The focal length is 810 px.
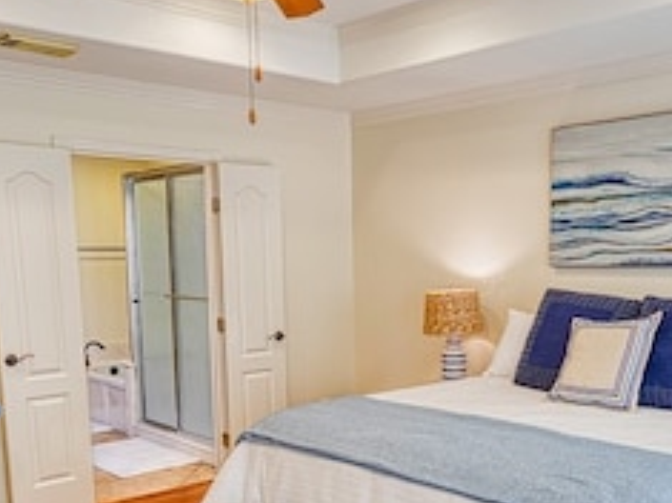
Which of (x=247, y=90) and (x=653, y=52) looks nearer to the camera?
(x=653, y=52)

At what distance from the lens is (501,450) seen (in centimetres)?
256

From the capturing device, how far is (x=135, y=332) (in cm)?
658

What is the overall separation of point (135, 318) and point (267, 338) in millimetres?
1730

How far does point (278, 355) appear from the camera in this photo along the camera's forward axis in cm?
533

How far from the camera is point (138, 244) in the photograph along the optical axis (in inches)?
256

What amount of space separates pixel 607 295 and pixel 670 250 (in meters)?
0.37

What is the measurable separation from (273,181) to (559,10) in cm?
228

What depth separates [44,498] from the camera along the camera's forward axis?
171 inches

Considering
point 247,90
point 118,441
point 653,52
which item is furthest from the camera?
point 118,441

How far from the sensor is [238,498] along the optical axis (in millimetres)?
3129

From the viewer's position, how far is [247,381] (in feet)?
17.0

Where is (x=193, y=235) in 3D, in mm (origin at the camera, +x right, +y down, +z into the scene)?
(-979, -68, 5857)

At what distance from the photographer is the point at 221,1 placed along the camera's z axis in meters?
4.16

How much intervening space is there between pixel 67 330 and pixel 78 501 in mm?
961

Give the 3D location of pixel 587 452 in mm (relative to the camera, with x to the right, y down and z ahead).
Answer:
(807, 645, 2456)

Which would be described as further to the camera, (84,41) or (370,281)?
(370,281)

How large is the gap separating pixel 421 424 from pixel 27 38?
2402mm

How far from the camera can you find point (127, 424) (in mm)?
6467

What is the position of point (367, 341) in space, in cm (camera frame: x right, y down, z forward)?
(23, 65, 564)

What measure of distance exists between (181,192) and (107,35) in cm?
218

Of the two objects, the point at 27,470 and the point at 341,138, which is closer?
the point at 27,470

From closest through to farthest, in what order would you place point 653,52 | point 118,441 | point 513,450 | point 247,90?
point 513,450 < point 653,52 < point 247,90 < point 118,441
